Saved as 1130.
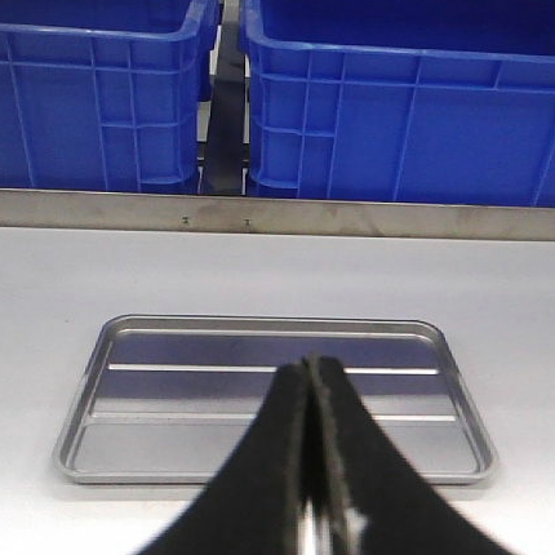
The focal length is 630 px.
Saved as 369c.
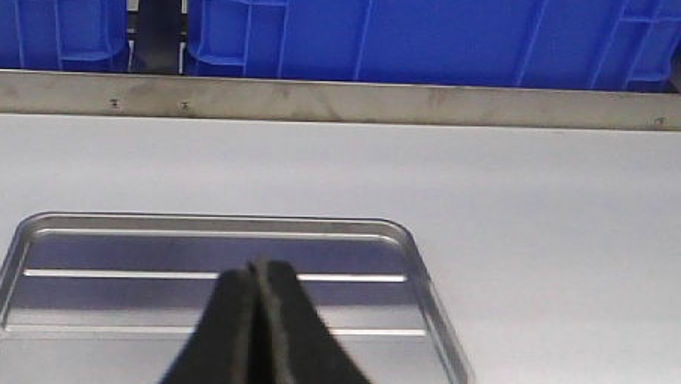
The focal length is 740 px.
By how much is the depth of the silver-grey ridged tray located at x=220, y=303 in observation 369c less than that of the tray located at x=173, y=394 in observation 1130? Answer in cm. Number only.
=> 29.0
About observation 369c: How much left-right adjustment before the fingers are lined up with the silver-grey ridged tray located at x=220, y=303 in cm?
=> left: 0.6
